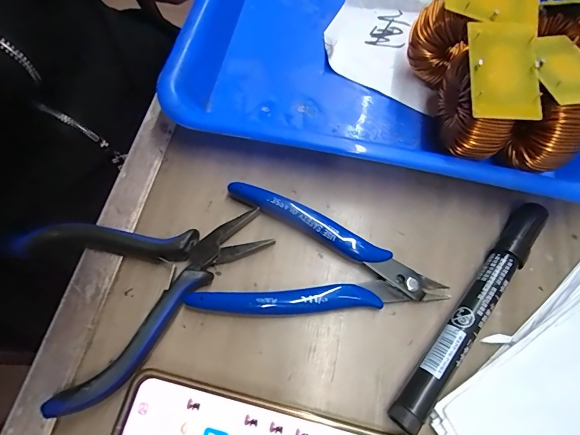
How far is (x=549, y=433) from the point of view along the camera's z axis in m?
0.15

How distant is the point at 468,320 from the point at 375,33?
0.651 feet

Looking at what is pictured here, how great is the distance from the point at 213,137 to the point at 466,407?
18.9 centimetres

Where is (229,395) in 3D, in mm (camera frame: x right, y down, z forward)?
(-26, 76, 152)

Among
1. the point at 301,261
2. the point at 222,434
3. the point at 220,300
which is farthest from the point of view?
the point at 301,261

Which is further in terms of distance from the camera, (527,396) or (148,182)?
(148,182)

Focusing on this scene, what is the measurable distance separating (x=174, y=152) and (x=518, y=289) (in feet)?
0.67

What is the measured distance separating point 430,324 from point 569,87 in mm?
126

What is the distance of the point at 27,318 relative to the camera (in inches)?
12.78

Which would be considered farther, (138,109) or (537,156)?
(138,109)

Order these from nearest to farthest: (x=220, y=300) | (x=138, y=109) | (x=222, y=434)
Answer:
1. (x=222, y=434)
2. (x=220, y=300)
3. (x=138, y=109)

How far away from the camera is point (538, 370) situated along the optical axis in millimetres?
157

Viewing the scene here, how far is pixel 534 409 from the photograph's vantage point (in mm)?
153

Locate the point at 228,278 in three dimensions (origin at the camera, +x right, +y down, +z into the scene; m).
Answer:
(-0.032, 0.032, 0.183)

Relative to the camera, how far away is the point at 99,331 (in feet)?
0.56

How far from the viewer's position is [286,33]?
24.6cm

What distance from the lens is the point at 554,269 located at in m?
0.19

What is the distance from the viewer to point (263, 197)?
0.19 meters

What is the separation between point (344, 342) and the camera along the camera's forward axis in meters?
0.17

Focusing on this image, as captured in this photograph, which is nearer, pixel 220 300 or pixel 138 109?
pixel 220 300

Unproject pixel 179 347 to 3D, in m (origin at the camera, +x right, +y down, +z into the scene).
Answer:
(-0.053, 0.062, 0.170)

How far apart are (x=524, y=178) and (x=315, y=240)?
110 mm

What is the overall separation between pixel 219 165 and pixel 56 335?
0.12 metres
